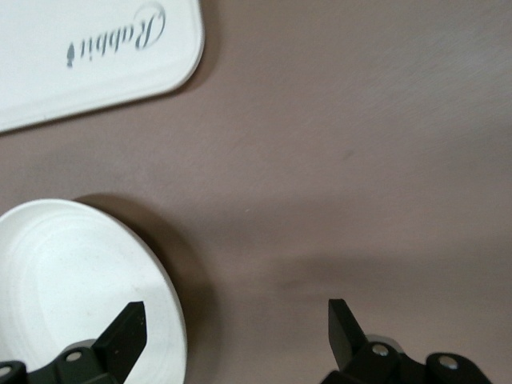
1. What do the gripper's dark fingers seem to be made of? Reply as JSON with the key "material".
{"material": "black plastic"}
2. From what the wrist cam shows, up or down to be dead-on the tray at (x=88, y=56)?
Go up.
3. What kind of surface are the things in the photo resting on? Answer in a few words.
A plain brownish surface
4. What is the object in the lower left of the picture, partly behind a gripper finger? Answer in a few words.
A round white plate
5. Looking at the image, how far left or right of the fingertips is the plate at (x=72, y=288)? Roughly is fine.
Something like 0.13m to the left.
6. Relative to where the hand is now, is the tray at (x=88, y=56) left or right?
The answer is left.
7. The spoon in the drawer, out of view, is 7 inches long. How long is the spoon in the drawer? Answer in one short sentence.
The spoon in the drawer is 7 inches long.
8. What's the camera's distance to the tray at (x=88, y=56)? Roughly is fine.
The depth is 0.21m.
